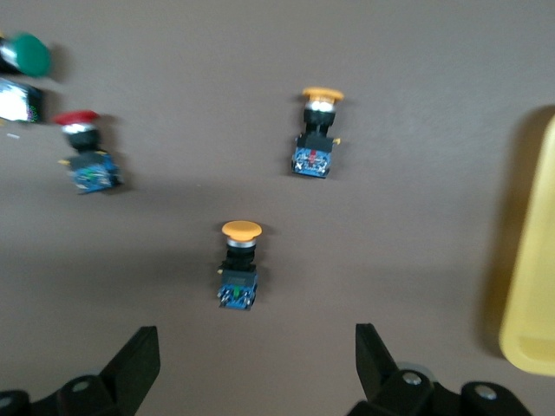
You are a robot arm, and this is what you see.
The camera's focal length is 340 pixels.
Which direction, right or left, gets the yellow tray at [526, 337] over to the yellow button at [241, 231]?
left
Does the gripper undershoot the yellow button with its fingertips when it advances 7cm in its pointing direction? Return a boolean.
true
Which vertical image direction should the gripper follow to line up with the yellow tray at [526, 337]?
down
